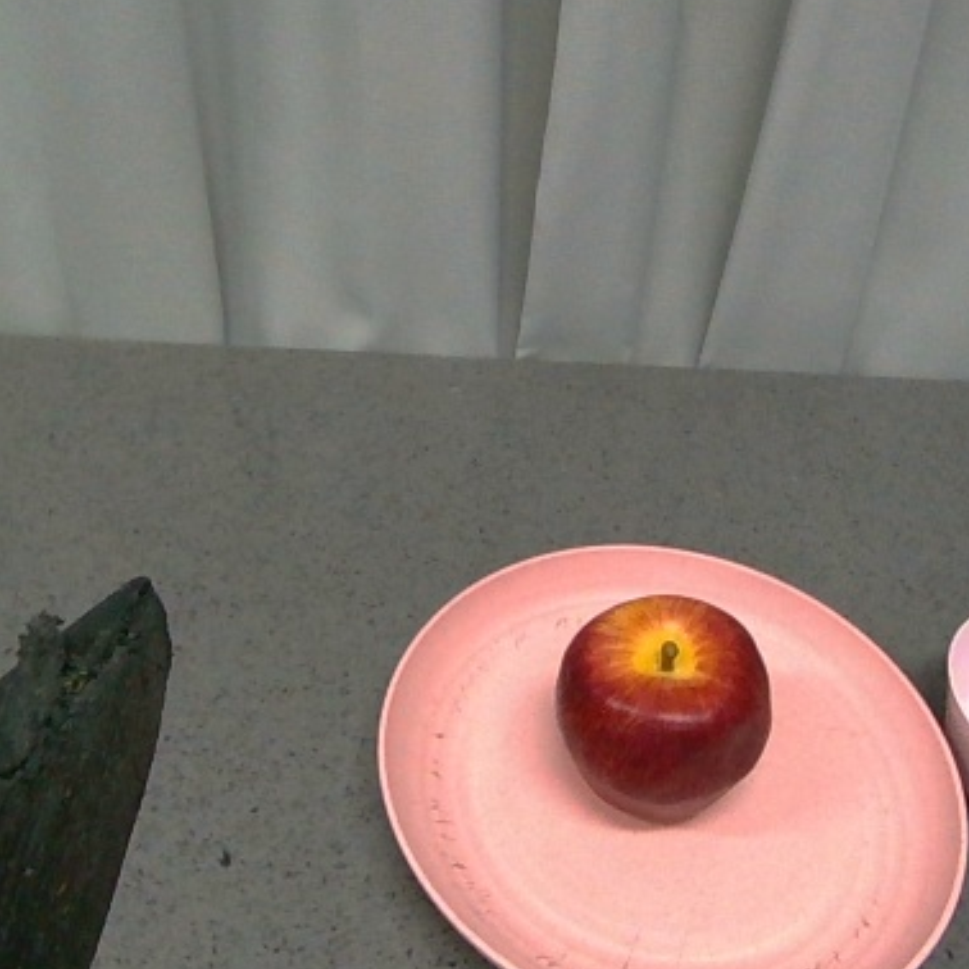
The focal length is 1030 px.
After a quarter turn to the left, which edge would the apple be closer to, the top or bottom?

top

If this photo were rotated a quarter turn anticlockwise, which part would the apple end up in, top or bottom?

top

